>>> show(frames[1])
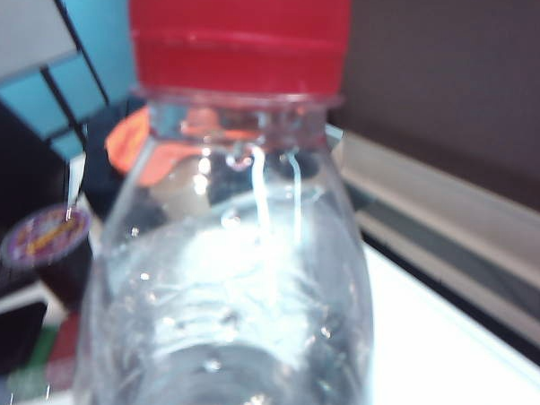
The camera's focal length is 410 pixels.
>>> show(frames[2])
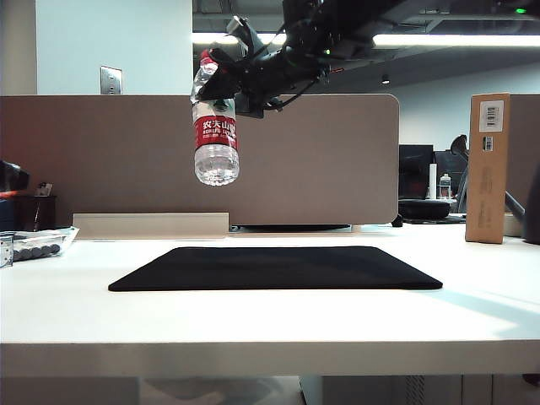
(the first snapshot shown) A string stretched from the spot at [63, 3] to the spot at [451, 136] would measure 225.5 centimeters.
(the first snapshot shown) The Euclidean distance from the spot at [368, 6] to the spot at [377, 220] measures 24.8 centimeters.
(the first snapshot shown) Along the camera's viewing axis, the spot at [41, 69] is 217.0 centimeters out.
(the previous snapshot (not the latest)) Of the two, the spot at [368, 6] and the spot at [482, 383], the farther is the spot at [368, 6].
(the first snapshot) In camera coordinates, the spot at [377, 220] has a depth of 50.1 centimeters.
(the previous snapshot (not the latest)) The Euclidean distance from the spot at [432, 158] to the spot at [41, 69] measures 227.2 centimeters.
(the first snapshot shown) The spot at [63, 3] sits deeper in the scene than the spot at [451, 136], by 162.5 centimeters.
